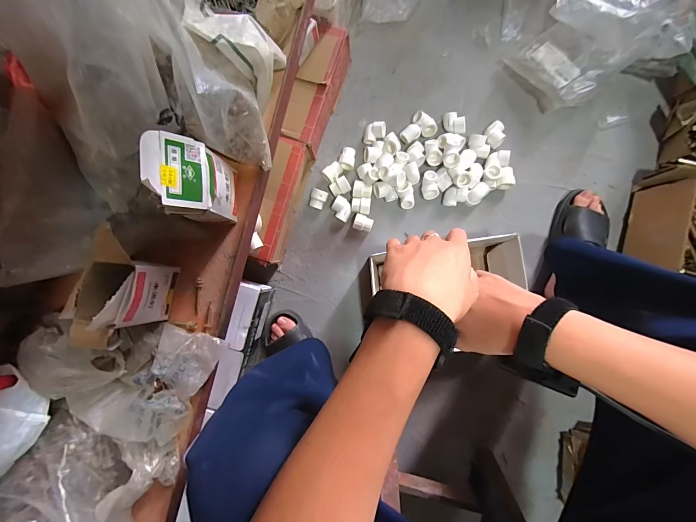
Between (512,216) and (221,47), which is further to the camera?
(512,216)

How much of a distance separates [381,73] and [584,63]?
411mm

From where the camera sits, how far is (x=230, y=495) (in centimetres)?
24.9

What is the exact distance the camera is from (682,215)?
23.61 inches

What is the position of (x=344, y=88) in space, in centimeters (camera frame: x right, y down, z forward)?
(-0.8, -39.1, 73.8)

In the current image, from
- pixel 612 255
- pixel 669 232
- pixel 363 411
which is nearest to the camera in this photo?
pixel 363 411

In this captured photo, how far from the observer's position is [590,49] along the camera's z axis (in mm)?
636

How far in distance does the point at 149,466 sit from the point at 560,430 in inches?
30.53

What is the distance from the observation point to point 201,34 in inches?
12.55

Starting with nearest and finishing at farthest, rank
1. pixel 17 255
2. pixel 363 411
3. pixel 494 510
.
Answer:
1. pixel 363 411
2. pixel 17 255
3. pixel 494 510

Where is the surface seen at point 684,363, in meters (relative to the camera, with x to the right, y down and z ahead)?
(0.245, 0.075, 0.237)

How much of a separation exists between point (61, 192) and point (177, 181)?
0.497 ft

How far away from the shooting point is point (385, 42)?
0.72 metres

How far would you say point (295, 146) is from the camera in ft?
2.08

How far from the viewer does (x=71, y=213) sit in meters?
0.36

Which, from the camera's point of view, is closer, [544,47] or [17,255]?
[17,255]

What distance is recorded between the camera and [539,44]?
0.68m

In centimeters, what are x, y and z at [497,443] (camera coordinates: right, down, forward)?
(32.8, 40.0, 71.5)

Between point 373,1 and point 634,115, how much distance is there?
2.024ft

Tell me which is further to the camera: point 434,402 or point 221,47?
point 434,402

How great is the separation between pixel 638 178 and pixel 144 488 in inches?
38.91

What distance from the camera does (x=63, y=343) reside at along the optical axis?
14.03 inches

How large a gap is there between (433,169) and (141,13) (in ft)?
1.90
